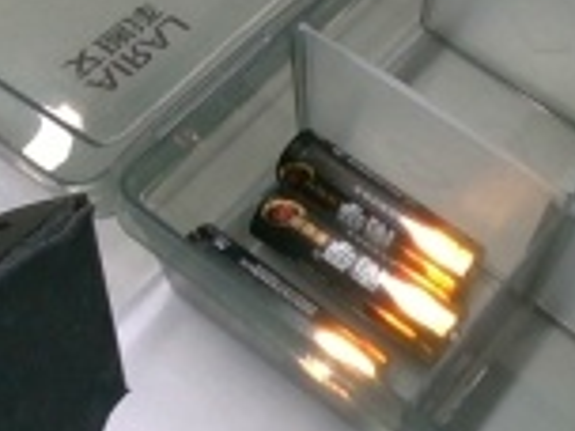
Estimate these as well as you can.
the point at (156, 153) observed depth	15.6 cm
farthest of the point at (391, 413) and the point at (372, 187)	the point at (372, 187)
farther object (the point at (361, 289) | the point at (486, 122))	the point at (486, 122)
